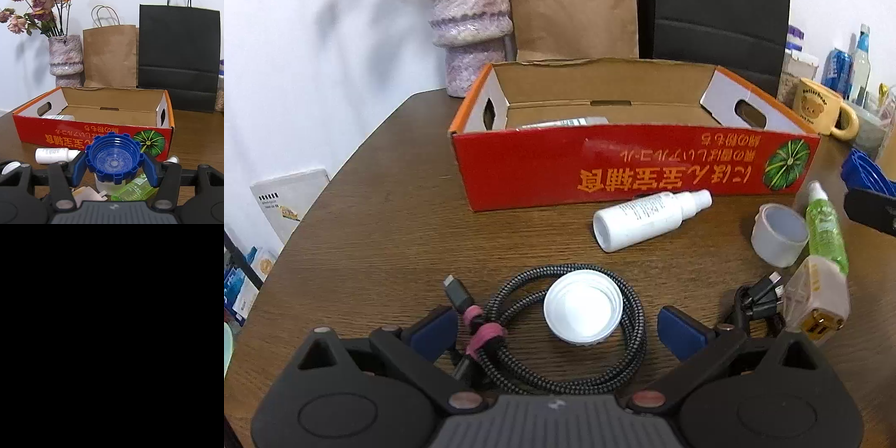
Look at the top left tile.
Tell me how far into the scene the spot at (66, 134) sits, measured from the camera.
It's about 302mm away.
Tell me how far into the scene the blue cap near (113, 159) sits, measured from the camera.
It's about 139mm away.
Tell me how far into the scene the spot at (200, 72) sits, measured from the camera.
It's about 440mm away.
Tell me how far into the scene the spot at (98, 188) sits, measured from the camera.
It's about 224mm away.
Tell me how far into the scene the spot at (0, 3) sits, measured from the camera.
It's about 667mm away.
